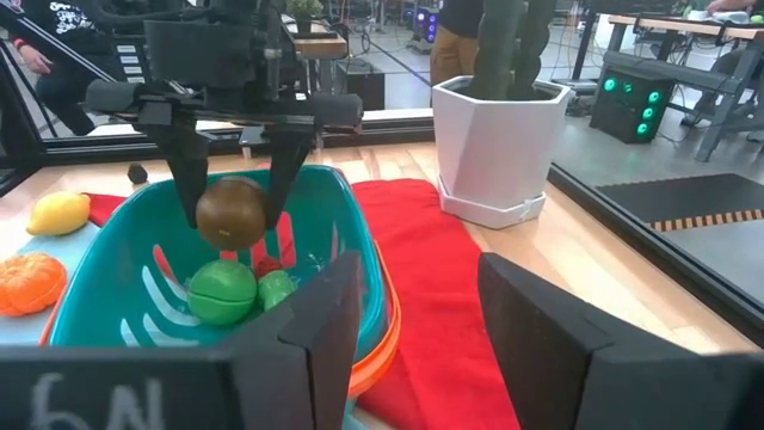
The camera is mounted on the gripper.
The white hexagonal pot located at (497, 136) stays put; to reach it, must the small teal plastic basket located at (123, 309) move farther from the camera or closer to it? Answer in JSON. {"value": "farther"}
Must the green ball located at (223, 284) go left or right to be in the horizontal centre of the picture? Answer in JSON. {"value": "right"}
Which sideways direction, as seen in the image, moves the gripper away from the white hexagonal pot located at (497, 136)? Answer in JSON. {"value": "left"}
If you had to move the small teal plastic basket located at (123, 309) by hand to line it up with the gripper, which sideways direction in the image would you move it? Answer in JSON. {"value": "right"}
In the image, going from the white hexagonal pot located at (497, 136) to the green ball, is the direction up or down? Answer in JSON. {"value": "down"}
